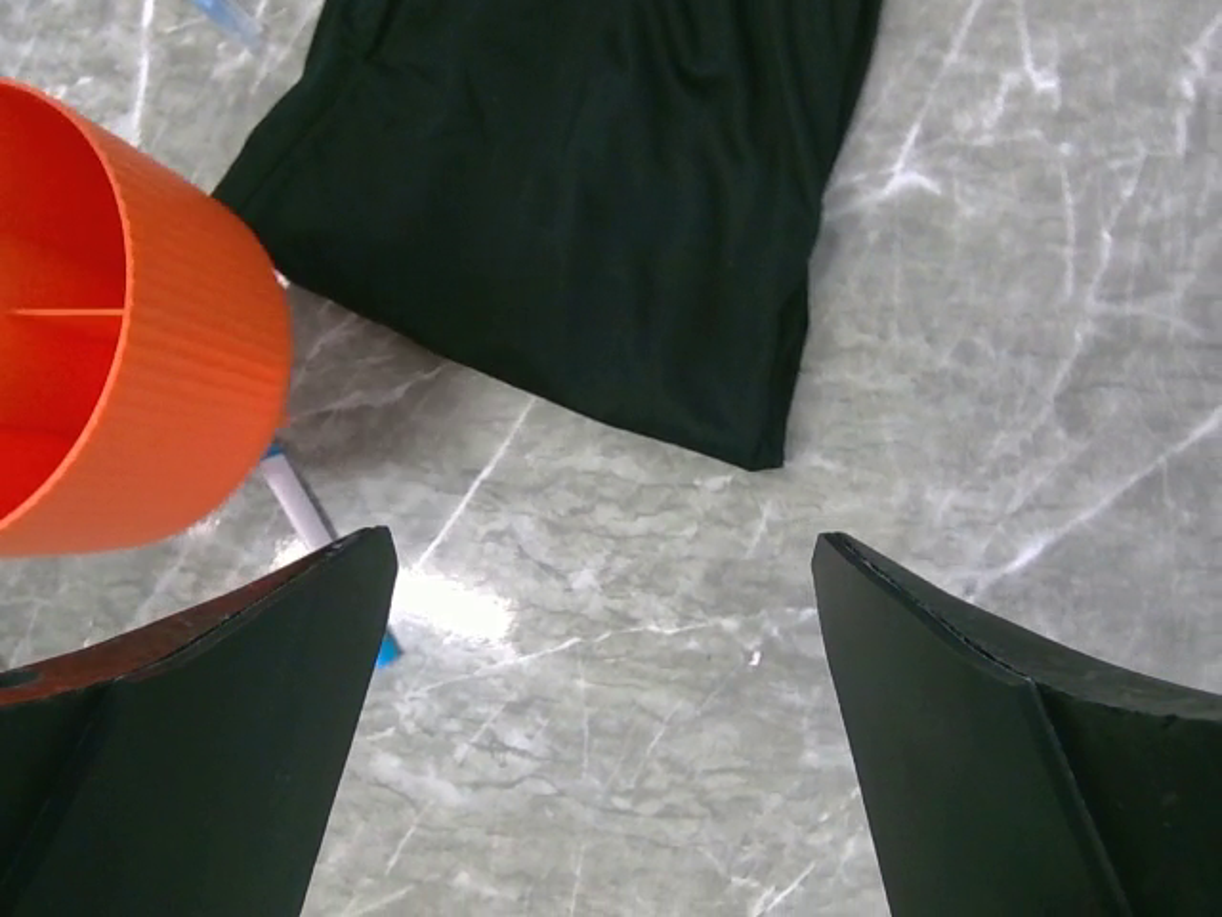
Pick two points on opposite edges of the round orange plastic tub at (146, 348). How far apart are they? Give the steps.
Physical size ≈ 12.8 cm
Edges: (145, 157), (145, 541)
Size in the image = 541 - 157 = 384 px
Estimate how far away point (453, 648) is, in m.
0.368
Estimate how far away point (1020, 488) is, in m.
0.332
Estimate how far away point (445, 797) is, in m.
0.371
